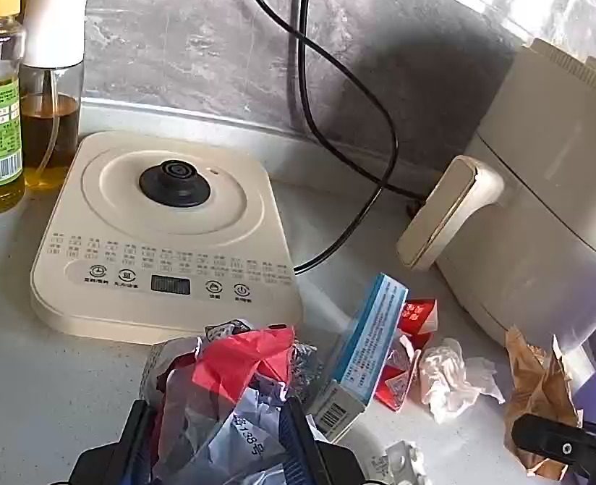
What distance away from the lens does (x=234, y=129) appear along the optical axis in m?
0.416

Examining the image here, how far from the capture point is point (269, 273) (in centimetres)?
29.8

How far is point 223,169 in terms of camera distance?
1.259 ft

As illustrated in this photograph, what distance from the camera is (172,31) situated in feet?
1.143

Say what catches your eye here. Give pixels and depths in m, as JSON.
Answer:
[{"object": "cream air fryer", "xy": [568, 213], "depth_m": 0.310}]

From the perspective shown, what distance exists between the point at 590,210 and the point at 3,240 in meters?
0.442

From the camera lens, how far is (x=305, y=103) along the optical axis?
1.361 ft

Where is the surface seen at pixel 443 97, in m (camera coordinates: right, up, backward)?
(0.165, 0.162, -0.459)

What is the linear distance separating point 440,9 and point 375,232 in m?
0.244

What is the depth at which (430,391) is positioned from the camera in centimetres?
29.0

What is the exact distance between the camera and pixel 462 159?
0.344 meters

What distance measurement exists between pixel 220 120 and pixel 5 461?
1.131 ft

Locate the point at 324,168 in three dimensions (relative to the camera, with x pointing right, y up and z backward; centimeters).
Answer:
(2.9, 7.8, -46.4)

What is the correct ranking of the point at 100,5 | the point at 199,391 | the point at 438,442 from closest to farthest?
the point at 199,391
the point at 438,442
the point at 100,5

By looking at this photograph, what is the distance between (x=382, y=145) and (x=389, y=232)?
99mm

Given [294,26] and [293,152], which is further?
[293,152]

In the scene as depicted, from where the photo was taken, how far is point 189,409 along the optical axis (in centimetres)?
9.9

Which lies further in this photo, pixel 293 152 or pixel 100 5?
pixel 293 152
